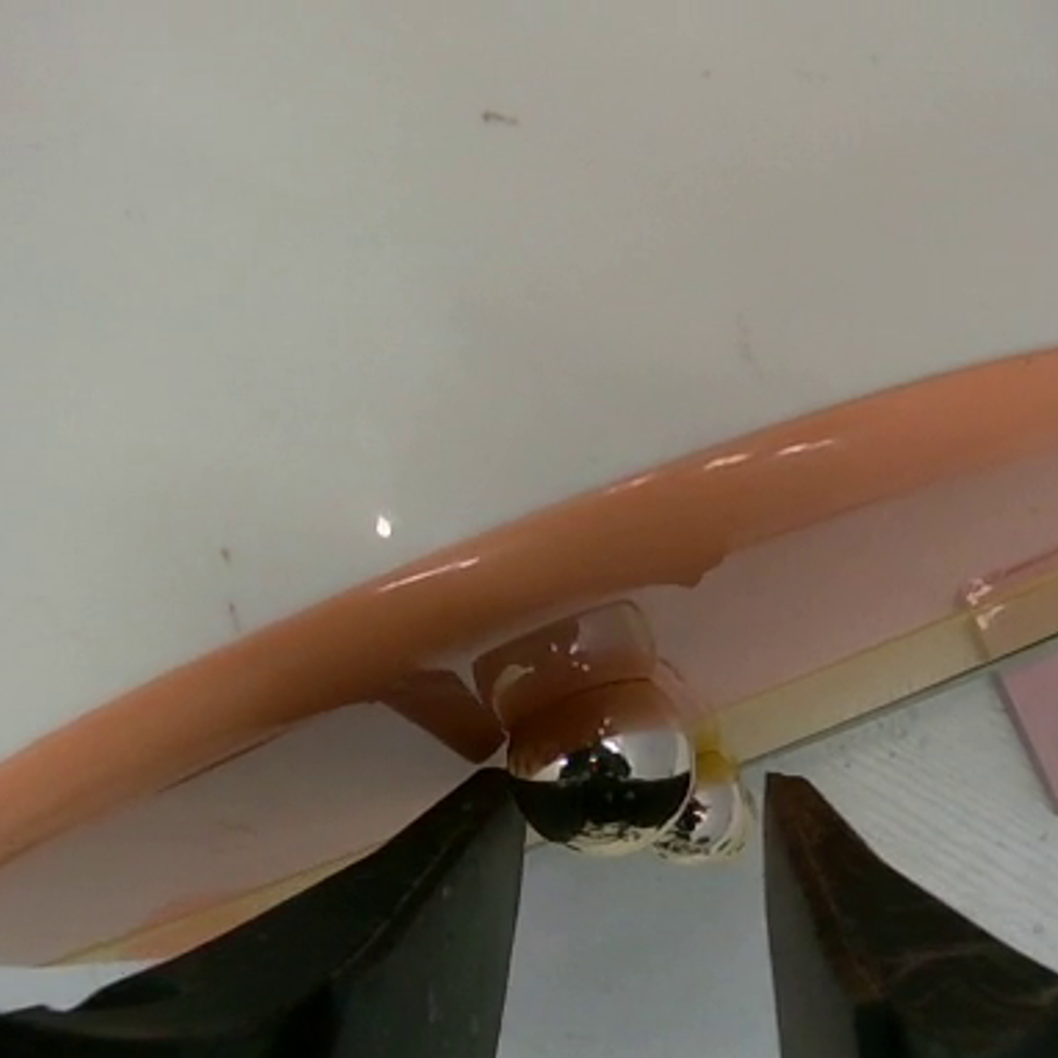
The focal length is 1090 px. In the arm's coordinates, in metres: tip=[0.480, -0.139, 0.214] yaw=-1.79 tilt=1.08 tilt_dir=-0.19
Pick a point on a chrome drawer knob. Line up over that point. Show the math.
Chrome drawer knob: pixel (605, 776)
Spot straight below the gripper: (640, 797)
Error right in the image: about -0.002 m
Error up in the image: about 0.002 m
Image right, in the arm's axes = (cos(yaw), sin(yaw)) = (cos(-1.79), sin(-1.79)) = (-0.217, -0.976)
Image up, in the arm's axes = (-sin(yaw), cos(yaw)) = (0.976, -0.217)
Move = error right * image right + error up * image up = -0.002 * (-0.217, -0.976) + 0.002 * (0.976, -0.217) = (0.002, 0.002) m
Target = tip + move = (0.480, -0.139) + (0.002, 0.002) = (0.482, -0.137) m
Distance to move = sqrt(0.002^2 + 0.002^2) = 0.003 m
Lined up before moving (within 0.02 m)? 0.003 < 0.02, so yes
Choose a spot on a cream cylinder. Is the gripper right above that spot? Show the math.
Cream cylinder: pixel (508, 306)
Spot straight below the gripper: (640, 797)
Error right in the image: about -0.007 m
Error up in the image: about 0.040 m
Image right, in the arm's axes = (cos(yaw), sin(yaw)) = (cos(-1.79), sin(-1.79)) = (-0.217, -0.976)
Image up, in the arm's axes = (-sin(yaw), cos(yaw)) = (0.976, -0.217)
Move = error right * image right + error up * image up = -0.007 * (-0.217, -0.976) + 0.040 * (0.976, -0.217) = (0.041, -0.002) m
Target = tip + move = (0.480, -0.139) + (0.041, -0.002) = (0.521, -0.141) m
Distance to move = sqrt(0.041^2 + (-0.002)^2) = 0.041 m
Lined up (within 0.02 m)? 0.041 >= 0.02, so no
